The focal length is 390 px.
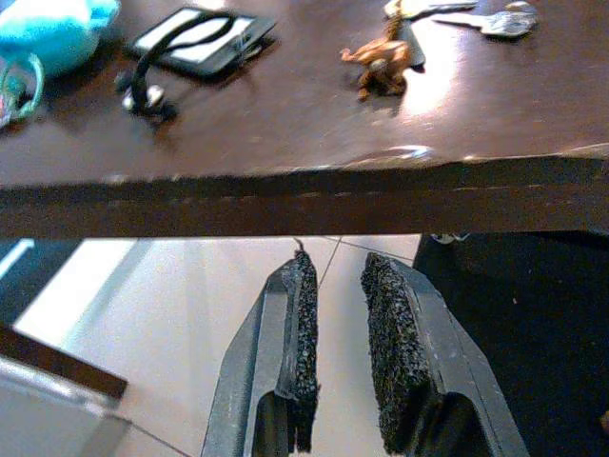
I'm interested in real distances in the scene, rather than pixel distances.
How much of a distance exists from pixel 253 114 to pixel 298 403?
16.0 cm

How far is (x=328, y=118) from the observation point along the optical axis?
18.3 centimetres

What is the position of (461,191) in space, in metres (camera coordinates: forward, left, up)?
(0.168, -0.071, 0.014)

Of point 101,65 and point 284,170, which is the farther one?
point 101,65

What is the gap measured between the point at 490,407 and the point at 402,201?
0.12 metres

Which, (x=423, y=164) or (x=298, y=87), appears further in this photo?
(x=298, y=87)

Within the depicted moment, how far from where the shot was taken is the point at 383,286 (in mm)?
89

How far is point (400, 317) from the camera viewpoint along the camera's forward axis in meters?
0.08

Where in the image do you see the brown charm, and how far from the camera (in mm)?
(383, 63), 177 mm

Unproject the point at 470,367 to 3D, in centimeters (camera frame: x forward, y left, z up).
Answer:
(6.9, -3.1, -2.7)

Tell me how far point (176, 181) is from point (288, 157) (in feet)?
0.19

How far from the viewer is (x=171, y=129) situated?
206 mm

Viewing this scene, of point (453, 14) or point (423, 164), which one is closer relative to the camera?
point (423, 164)

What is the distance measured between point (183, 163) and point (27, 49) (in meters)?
0.15

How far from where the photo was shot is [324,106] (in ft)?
0.62

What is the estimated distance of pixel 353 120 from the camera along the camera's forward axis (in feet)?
0.59

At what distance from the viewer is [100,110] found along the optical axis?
233mm

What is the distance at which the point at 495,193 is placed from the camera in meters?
0.17
